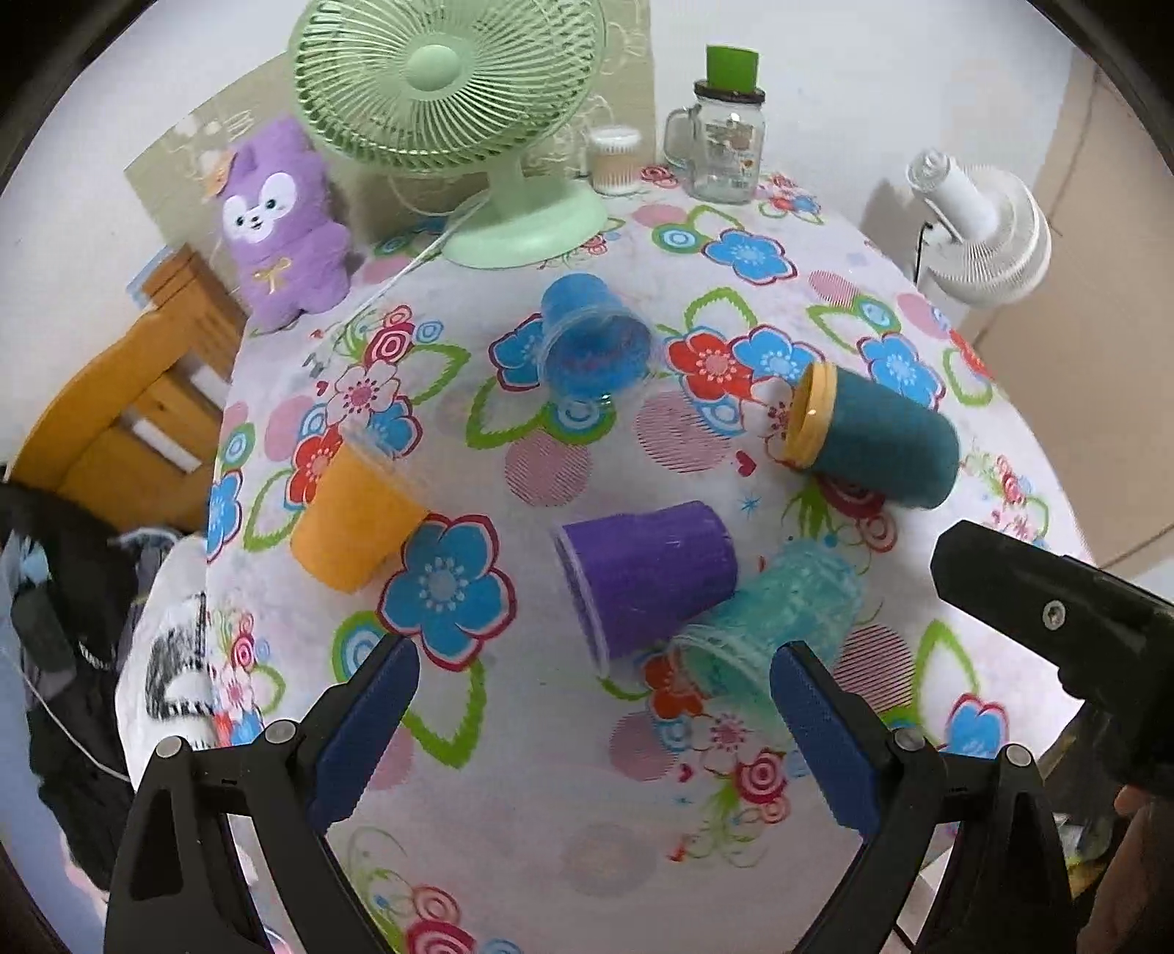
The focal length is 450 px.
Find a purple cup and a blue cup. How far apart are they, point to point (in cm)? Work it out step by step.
Purple cup: at (642, 574), depth ≈ 18.0 cm
Blue cup: at (596, 349), depth ≈ 30.1 cm
Gap in the image plane ≈ 14.0 cm
Depth gap = 30.1 − 18.0 = 12.1 cm
Total distance = √(gap in the image plane² + depth gap²) = √(14.0² + 12.1²) = 18.5 cm
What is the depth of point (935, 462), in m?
0.205
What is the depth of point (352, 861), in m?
0.183
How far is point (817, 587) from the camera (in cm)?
17.9
